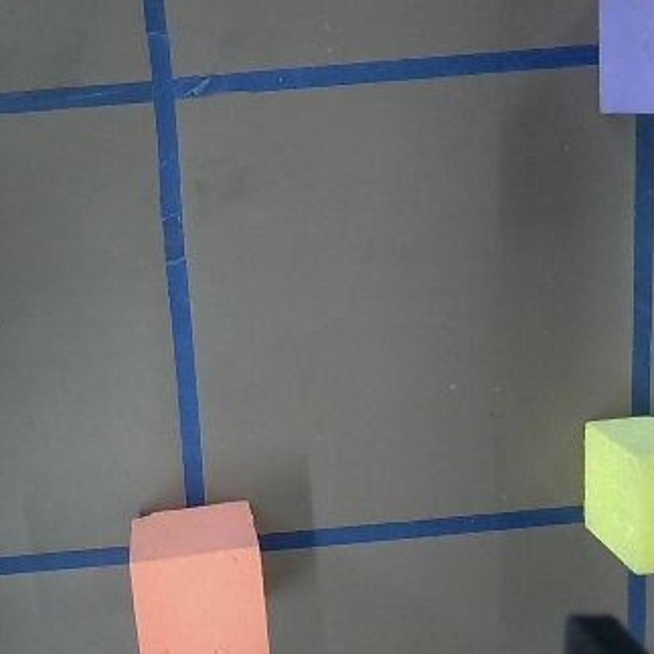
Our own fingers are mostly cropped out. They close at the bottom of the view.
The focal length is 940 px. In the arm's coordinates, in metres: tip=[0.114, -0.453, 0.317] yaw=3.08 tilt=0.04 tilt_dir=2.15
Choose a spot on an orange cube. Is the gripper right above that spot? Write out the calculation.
Orange cube: at (199, 584)
Spot straight below the gripper: (211, 335)
Offset right in the image ≈ -0.009 m
Offset up in the image ≈ -0.109 m
Image right, in the arm's axes = (cos(yaw), sin(yaw)) = (cos(3.08), sin(3.08)) = (-0.998, 0.062)
Image up, in the arm's axes = (-sin(yaw), cos(yaw)) = (-0.062, -0.998)
Move = offset right · image right + offset up · image up = -0.009 · (-0.998, 0.062) + (-0.109) · (-0.062, -0.998) = (0.016, 0.108) m
Target = tip + move = (0.114, -0.453) + (0.016, 0.108) = (0.130, -0.345) m
Distance to move = √(0.016² + 0.108²) = 0.109 m
Lined up (within 0.02 m)? 0.109 ≥ 0.02, so no
